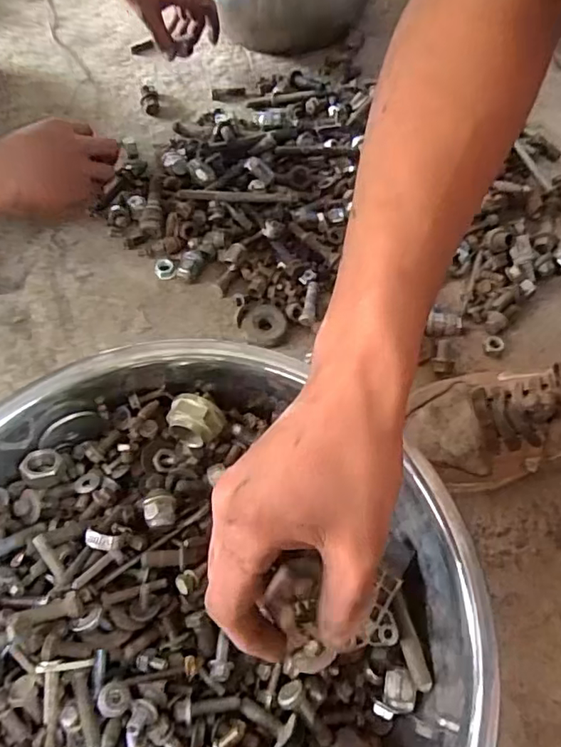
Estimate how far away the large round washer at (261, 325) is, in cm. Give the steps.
Opposite edges: (240, 325), (288, 325)
Actual size ≈ 4.7 cm
Size in pixels = 288 - 240 = 48 px
Focal length ≈ 540 px
Depth = focal length * actual size / size in pixels = 540 * 4.7 / 48 = 52.9 cm
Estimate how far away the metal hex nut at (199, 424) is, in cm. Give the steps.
Opposite edges: (171, 403), (218, 437)
Actual size ≈ 4.2 cm
Size in pixels = sqrt((218 - 171)^2 + (437 - 403)^2) = 58 px
Depth = focal length * actual size / size in pixels = 540 * 4.2 / 58 = 39.1 cm
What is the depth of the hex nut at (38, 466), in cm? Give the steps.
Opposite edges: (18, 468), (63, 459)
Actual size ≈ 3.2 cm
Size in pixels = sqrt((63 - 18)^2 + (468 - 459)^2) = 46 px
Depth = focal length * actual size / size in pixels = 540 * 3.2 / 46 = 37.6 cm
